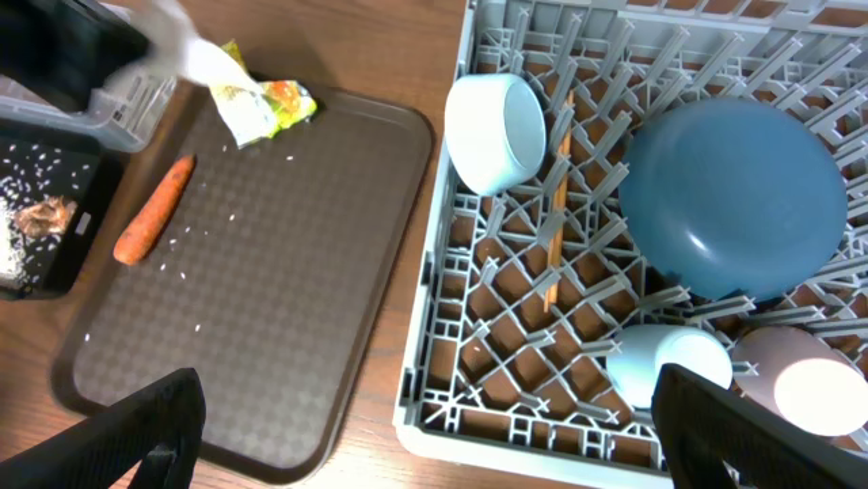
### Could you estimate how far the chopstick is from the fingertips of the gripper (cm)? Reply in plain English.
About 37.9cm.

